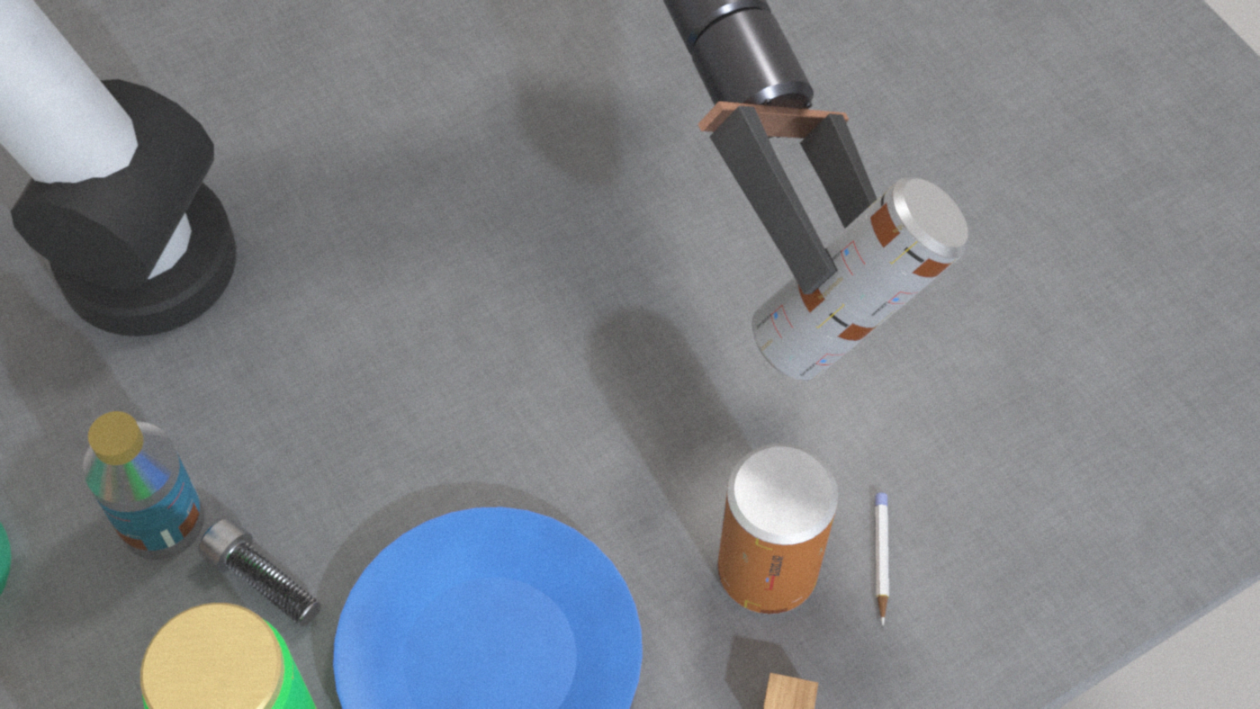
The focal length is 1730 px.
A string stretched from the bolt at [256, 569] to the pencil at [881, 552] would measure sixteen inches.
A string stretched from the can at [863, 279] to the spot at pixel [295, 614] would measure seventeen inches.
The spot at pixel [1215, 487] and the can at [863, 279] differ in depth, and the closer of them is the can at [863, 279].
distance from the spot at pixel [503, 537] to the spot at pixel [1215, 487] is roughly nineteen inches
